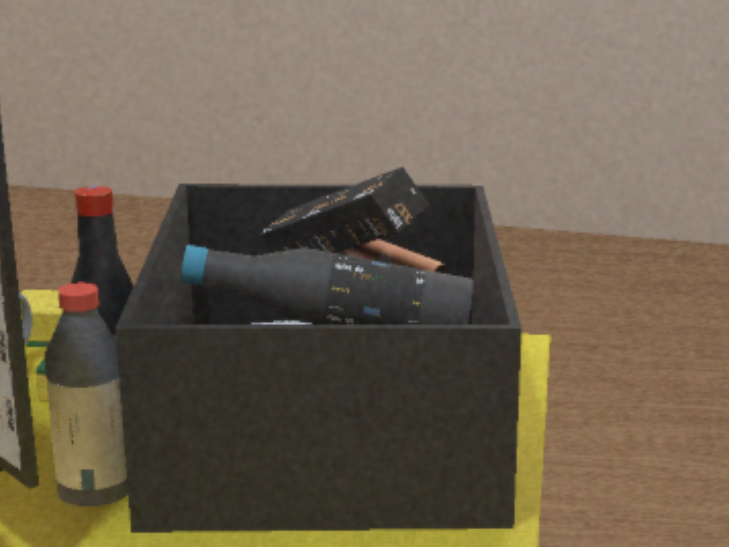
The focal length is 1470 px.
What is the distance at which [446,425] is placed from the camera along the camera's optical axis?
1.12 m

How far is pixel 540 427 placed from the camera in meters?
1.33

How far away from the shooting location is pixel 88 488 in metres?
1.19

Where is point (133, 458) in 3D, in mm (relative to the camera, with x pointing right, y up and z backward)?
(-176, -141, -1127)

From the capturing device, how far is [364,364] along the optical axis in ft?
3.62

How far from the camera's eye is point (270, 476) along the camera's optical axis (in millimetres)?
1132

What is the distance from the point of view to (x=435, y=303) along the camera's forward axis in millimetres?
1178

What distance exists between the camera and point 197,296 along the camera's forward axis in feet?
4.93

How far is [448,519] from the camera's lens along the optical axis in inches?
45.05

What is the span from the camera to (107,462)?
1.18m

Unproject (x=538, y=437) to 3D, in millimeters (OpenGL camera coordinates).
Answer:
(156, -147, -1307)
